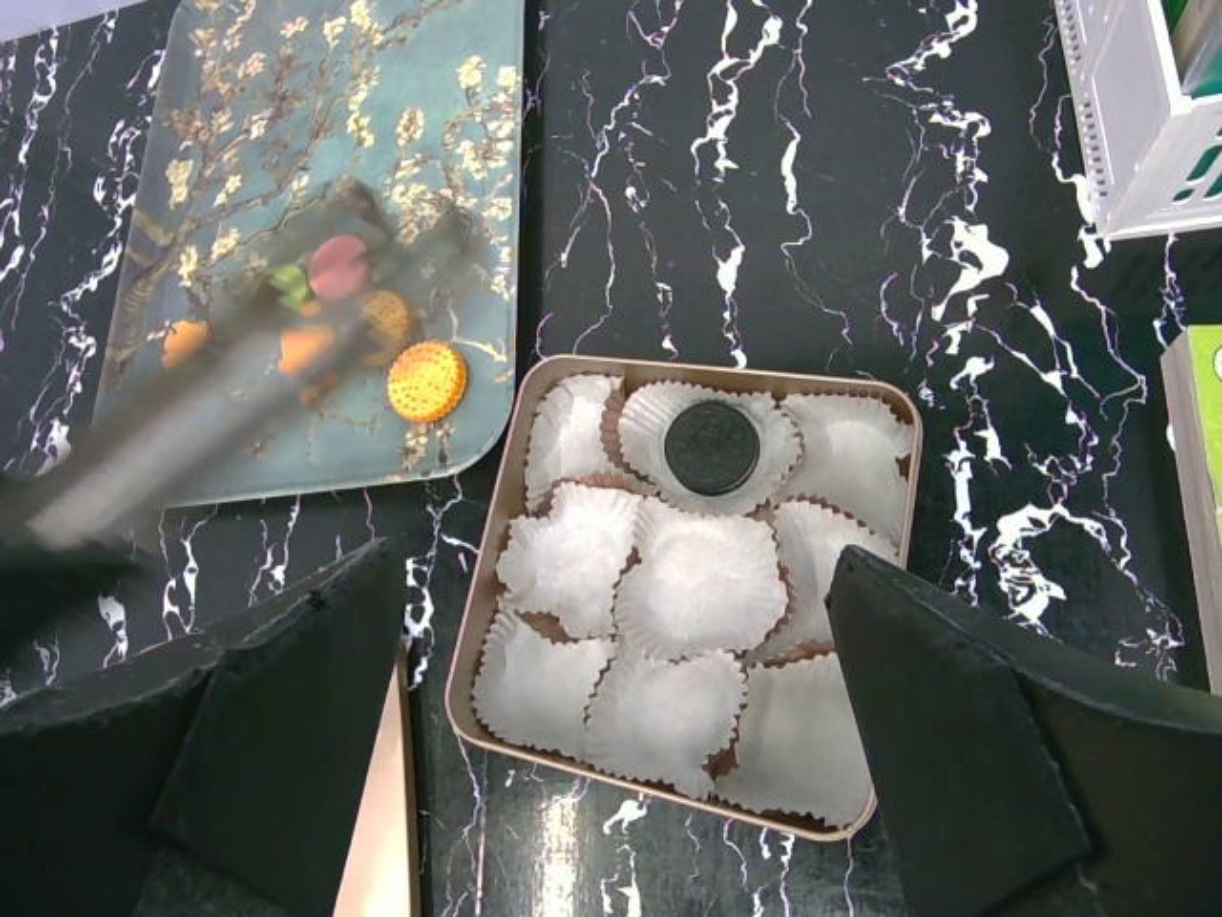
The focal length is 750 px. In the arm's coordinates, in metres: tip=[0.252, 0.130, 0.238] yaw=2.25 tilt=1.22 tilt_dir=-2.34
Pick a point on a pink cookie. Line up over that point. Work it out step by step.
Pink cookie: pixel (337, 266)
Going straight down, the gripper lands at: (758, 648)
Gap right in the picture ≈ -0.250 m
Gap up in the picture ≈ 0.246 m
Picture right, in the arm's axes = (cos(yaw), sin(yaw)) = (cos(2.25), sin(2.25)) = (-0.628, 0.778)
Picture up, in the arm's axes = (-sin(yaw), cos(yaw)) = (-0.778, -0.628)
Move = gap right × picture right + gap up × picture up = -0.250 × (-0.628, 0.778) + 0.246 × (-0.778, -0.628) = (-0.034, -0.349) m
New position = tip + move = (0.252, 0.130) + (-0.034, -0.349) = (0.218, -0.219) m
Length of the move = √((-0.034)² + (-0.349)²) = 0.351 m
Lined up before moving (within 0.02 m)? 0.351 ≥ 0.02, so no
